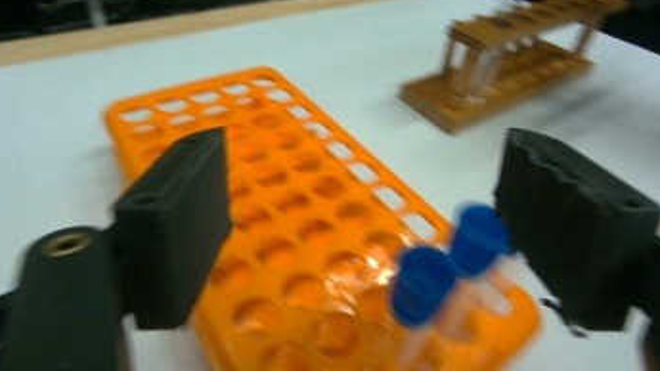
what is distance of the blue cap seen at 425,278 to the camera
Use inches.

Maybe 4.2in.

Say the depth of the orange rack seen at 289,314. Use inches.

Approximately 6.5in.

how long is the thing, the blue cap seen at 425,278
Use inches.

Around 0.9in long.

